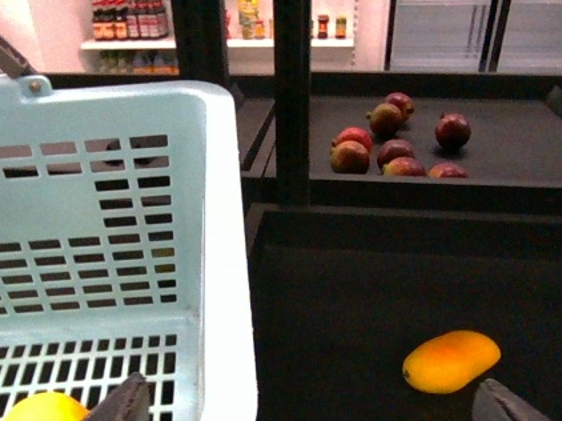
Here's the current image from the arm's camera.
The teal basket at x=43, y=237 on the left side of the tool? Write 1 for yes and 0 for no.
1
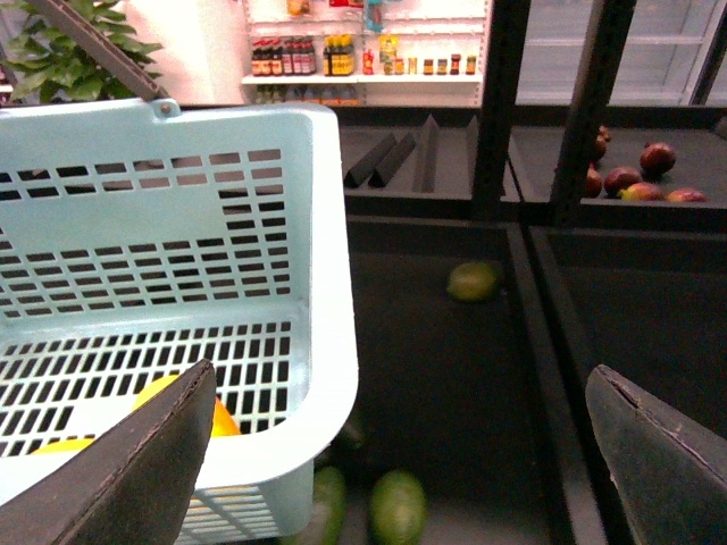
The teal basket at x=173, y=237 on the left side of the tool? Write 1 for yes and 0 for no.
1
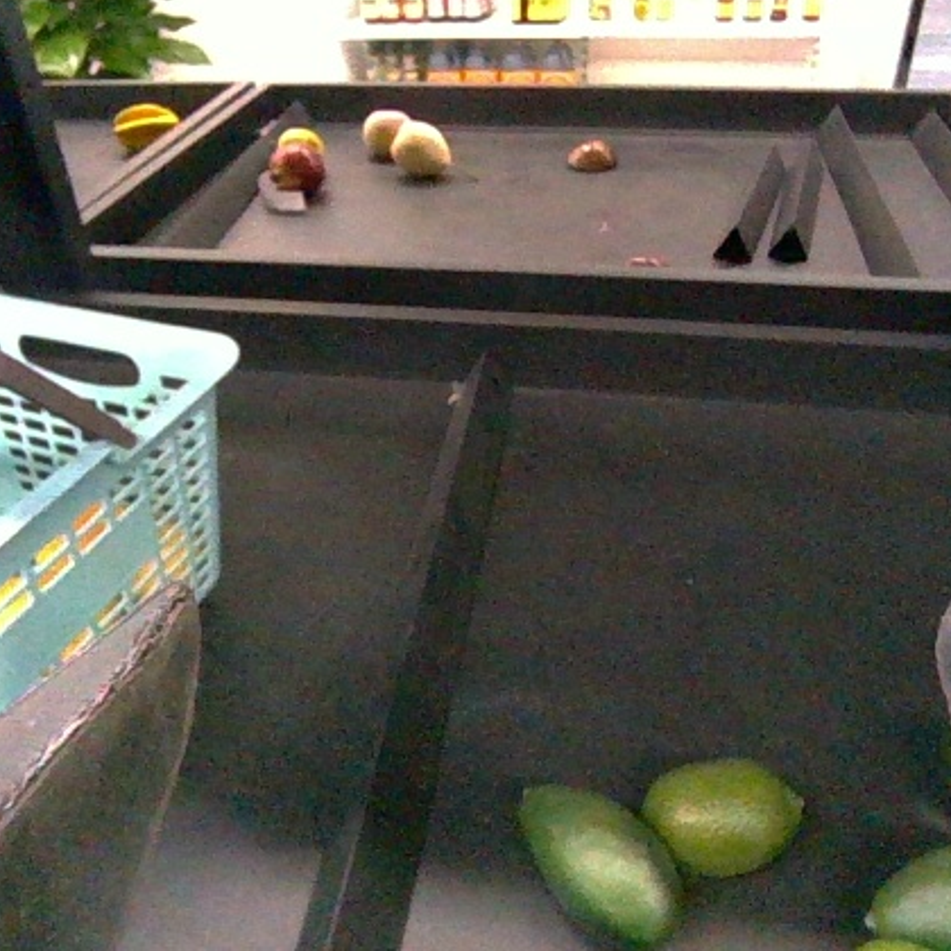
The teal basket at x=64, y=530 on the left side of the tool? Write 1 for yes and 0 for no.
1
